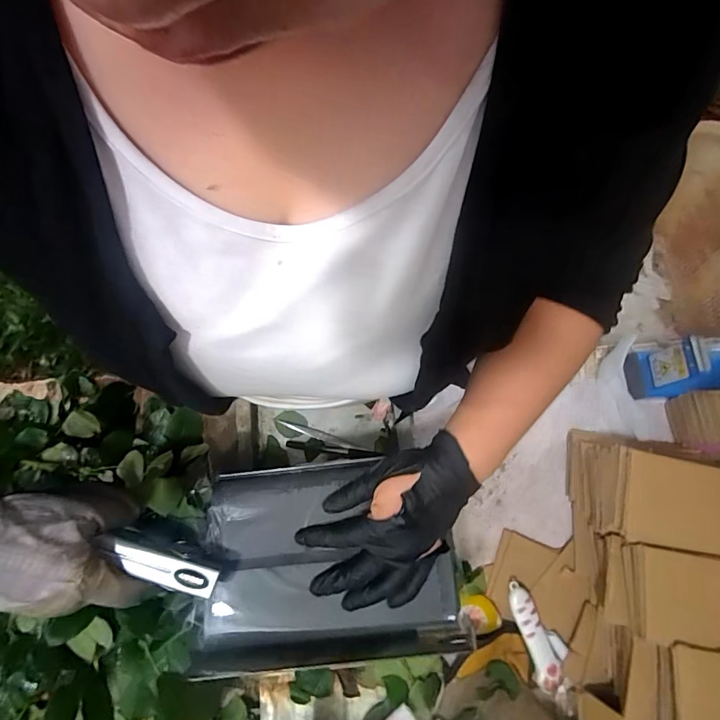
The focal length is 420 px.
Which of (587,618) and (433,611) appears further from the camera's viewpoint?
(587,618)

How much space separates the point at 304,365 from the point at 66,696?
1.521 ft

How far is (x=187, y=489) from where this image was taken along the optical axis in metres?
0.383

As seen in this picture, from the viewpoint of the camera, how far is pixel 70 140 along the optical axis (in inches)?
6.54

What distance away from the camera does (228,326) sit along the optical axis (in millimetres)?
216

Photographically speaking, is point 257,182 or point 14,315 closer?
point 257,182

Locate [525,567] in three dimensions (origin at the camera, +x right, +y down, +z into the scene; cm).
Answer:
(19.8, 24.9, 50.4)

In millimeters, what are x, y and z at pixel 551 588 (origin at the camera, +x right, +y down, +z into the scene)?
(226, 270, 496)

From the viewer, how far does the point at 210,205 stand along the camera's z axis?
0.643ft

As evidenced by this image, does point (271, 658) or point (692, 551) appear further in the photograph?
point (692, 551)

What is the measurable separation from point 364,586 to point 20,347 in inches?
62.82

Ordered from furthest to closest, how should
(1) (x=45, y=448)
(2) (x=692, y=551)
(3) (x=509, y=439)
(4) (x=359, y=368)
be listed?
(1) (x=45, y=448), (2) (x=692, y=551), (3) (x=509, y=439), (4) (x=359, y=368)

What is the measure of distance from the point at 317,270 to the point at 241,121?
0.237ft

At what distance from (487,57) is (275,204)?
10.8cm

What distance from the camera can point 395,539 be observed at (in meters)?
0.328

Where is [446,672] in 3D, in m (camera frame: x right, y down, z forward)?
(0.093, 0.335, 0.449)

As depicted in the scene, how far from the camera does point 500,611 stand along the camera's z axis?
1.617 ft

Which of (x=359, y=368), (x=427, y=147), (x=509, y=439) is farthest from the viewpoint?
(x=509, y=439)

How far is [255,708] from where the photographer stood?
45.6 cm

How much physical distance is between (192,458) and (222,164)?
12.57 inches

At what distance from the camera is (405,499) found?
1.057ft

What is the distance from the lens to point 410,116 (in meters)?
0.181

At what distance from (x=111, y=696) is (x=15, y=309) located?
1416mm
